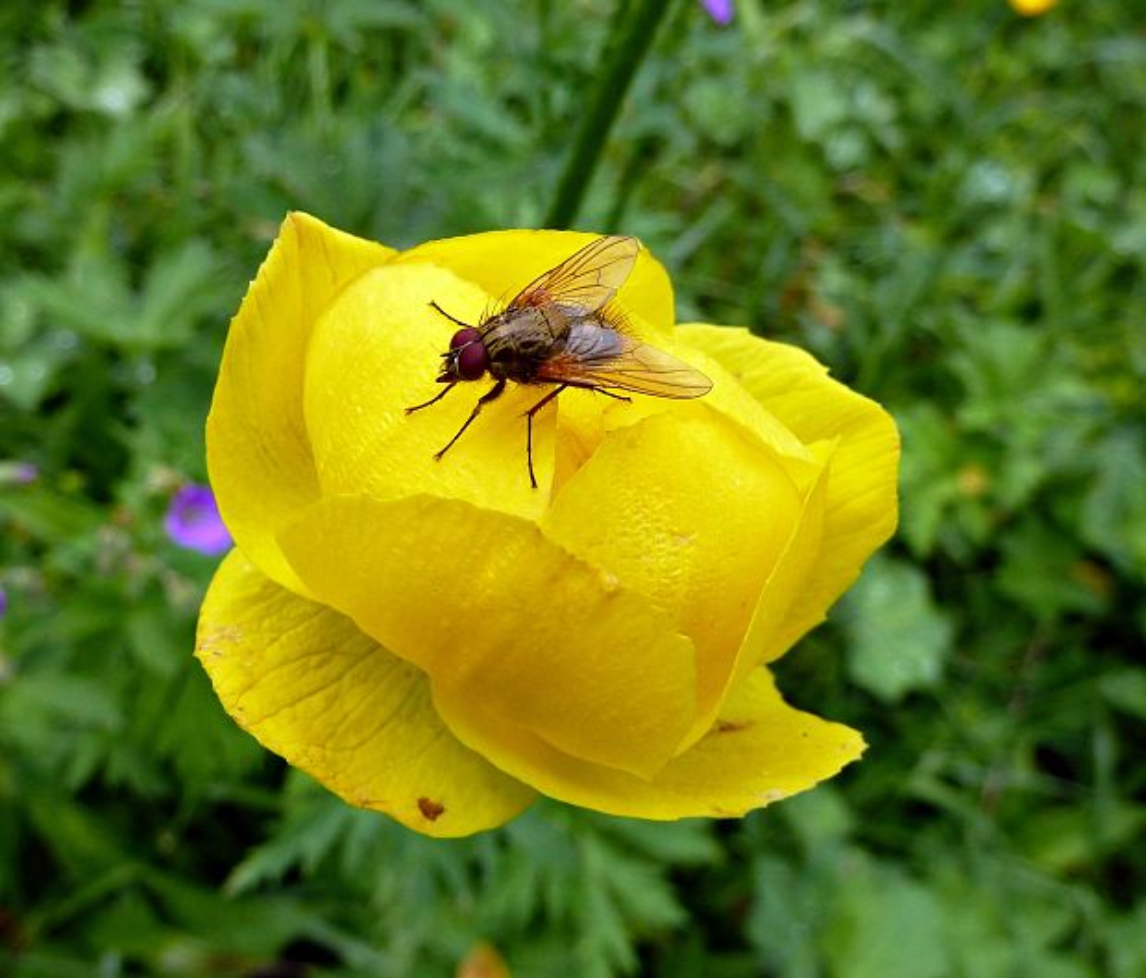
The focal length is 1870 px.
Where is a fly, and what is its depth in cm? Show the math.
Pixel: (562, 342)
Edges: (407, 409), (699, 372)
Apparent span = √((699 − 407)² + (409 − 372)²) = 294 px
Real span ≈ 1.3 cm
Depth = focal length × real span ÷ apparent span = 1870 × 1.3 ÷ 294 = 8.3 cm
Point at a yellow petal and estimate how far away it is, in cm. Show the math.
Pixel: (692, 777)
Edges: (455, 733), (854, 758)
Apparent span = √((854 − 455)² + (758 − 733)²) = 400 px
Real span ≈ 1.8 cm
Depth = focal length × real span ÷ apparent span = 1870 × 1.8 ÷ 400 = 8.4 cm
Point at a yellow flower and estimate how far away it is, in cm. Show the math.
Pixel: (507, 570)
Edges: (207, 459), (812, 625)
Apparent span = √((812 − 207)² + (625 − 459)²) = 627 px
Real span ≈ 2.7 cm
Depth = focal length × real span ÷ apparent span = 1870 × 2.7 ÷ 627 = 8.1 cm
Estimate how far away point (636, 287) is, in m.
0.085
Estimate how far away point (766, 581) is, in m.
0.077
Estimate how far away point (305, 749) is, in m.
0.079
